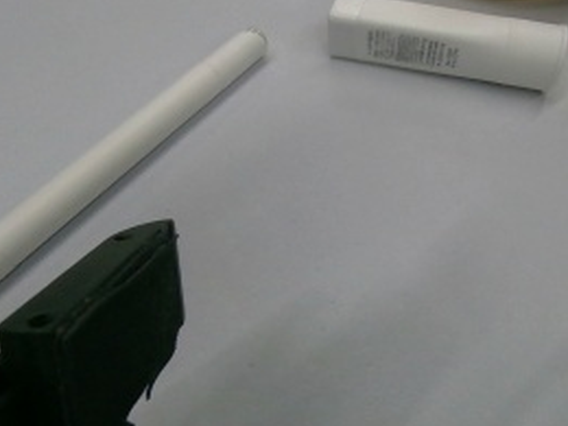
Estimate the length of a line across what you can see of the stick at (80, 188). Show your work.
Real size ≈ 1.3 cm
Edges: (64, 169), (91, 201)
Size in pixels = sqrt((91 - 64)^2 + (201 - 169)^2) = 42 px
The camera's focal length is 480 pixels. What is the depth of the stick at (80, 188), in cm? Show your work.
Distance = focal length * real size / size in pixels = 480 * 1.3 / 42 = 14.9 cm
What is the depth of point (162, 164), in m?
0.163
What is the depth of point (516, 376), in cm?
12.7
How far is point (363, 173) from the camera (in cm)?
16.4
